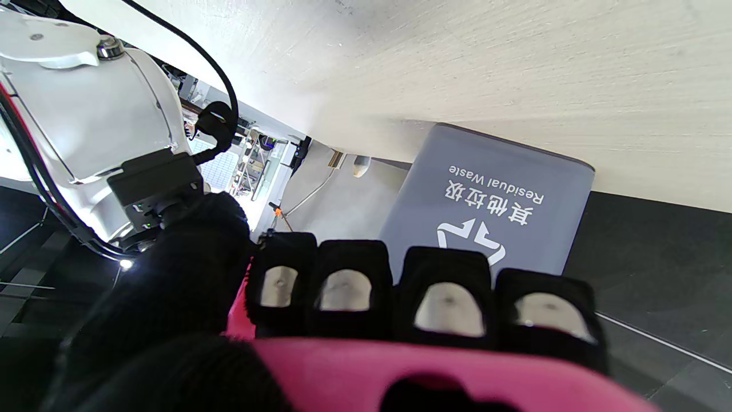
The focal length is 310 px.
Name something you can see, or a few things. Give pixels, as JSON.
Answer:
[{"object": "broad pink band", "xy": [435, 371]}]

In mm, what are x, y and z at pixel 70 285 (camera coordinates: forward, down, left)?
(3903, 904, 3639)

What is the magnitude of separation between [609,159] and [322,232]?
0.782m

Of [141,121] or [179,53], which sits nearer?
[141,121]

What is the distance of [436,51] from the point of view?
9.92 inches

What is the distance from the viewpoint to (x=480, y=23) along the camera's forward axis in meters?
0.200

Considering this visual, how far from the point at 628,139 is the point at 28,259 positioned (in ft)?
18.486

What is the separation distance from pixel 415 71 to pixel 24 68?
28.1 cm

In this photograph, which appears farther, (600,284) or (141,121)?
(600,284)

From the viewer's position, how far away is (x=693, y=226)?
371mm

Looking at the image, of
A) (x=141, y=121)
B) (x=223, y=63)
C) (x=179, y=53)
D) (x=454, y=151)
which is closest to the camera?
(x=141, y=121)

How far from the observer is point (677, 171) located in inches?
10.77

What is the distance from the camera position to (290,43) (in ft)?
1.163

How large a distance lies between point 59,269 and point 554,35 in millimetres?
5506

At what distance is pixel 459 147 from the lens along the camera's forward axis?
0.382m

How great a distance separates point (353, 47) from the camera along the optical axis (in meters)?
0.303

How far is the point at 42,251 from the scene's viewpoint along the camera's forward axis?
13.015 feet

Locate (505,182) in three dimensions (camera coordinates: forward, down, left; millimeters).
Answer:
(356, -37, -169)
